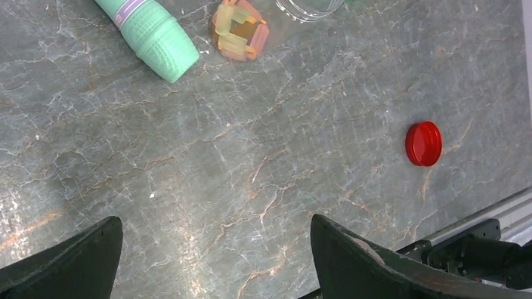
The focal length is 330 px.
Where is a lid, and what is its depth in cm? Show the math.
Position in the image: (424, 143)
Endpoints: (423, 121), (423, 165)
Span in pixels = 165 − 121 = 44 px
Actual span ≈ 6.2 cm
Depth = focal length × actual span / span in pixels = 330 × 6.2 / 44 = 46.5 cm
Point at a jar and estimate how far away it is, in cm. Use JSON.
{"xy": [255, 24], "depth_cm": 32.8}
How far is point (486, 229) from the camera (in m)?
0.534
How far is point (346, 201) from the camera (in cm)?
41.0
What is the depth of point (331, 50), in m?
0.393
